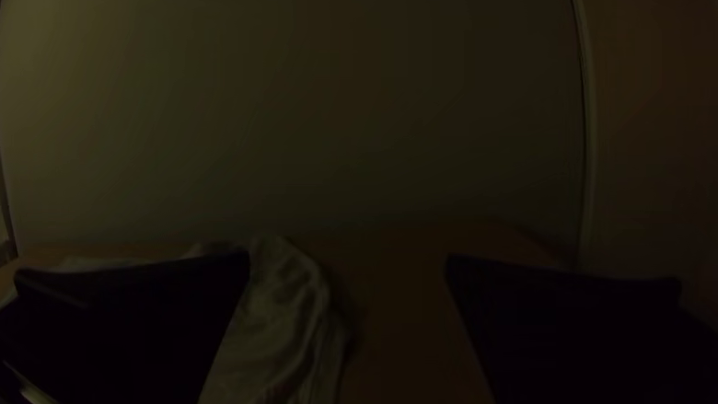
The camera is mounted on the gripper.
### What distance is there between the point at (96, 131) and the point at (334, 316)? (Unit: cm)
68.1 centimeters

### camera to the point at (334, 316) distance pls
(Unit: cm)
32.7 centimeters

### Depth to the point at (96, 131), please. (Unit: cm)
53.4 centimeters

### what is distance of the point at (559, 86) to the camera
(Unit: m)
0.543 meters

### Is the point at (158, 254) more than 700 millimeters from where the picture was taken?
no

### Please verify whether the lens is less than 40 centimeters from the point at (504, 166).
no

